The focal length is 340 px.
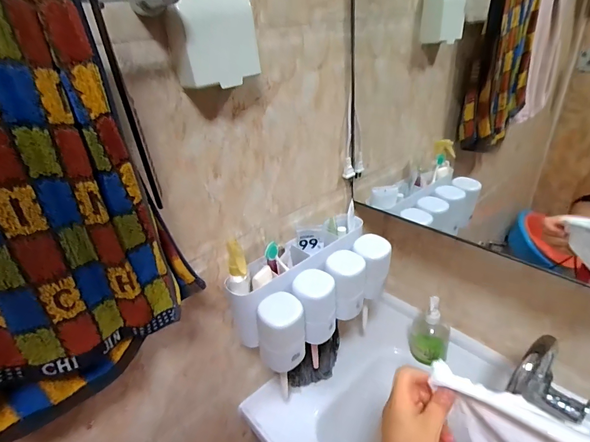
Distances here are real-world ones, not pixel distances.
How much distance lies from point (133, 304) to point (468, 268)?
64.0 centimetres

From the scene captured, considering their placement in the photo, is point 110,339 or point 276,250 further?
point 276,250

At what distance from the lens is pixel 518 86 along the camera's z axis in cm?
88.0

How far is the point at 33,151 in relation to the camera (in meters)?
0.285

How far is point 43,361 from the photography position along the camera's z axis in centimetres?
33.5

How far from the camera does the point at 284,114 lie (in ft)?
1.752

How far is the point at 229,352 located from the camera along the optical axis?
24.70 inches

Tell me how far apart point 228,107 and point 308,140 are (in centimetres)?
16.3

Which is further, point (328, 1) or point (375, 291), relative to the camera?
point (375, 291)

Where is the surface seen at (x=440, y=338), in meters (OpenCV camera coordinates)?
(0.315, 0.254, 0.739)

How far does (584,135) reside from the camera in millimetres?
1380

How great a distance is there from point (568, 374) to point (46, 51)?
88.1 centimetres

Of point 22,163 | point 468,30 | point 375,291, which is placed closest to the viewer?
point 22,163

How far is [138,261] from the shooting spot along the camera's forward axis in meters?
0.395

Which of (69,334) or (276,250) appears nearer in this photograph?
(69,334)

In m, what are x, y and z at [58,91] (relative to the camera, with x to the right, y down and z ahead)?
(-0.196, -0.107, 0.283)

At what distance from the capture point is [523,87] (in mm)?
896

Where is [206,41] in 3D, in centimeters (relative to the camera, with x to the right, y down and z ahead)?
(-9.8, -19.8, 37.7)

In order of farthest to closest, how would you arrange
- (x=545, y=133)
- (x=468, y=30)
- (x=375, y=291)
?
(x=545, y=133) > (x=468, y=30) > (x=375, y=291)

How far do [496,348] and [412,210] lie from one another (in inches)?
13.09

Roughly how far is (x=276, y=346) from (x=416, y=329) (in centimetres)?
39.3

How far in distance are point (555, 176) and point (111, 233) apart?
178.9 cm

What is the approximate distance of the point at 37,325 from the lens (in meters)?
0.320
